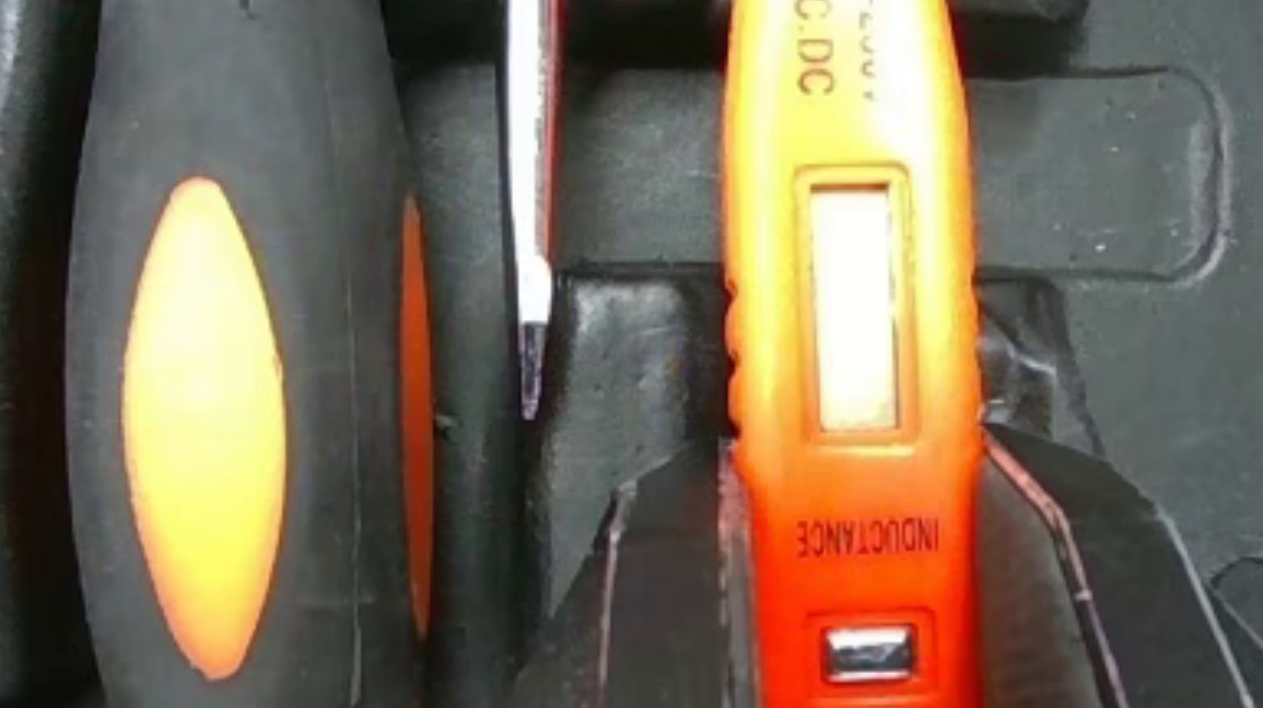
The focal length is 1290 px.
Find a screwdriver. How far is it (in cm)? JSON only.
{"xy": [244, 280], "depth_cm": 8.6}
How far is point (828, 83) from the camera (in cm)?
9.1
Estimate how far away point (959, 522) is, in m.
0.091
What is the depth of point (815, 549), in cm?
9.0
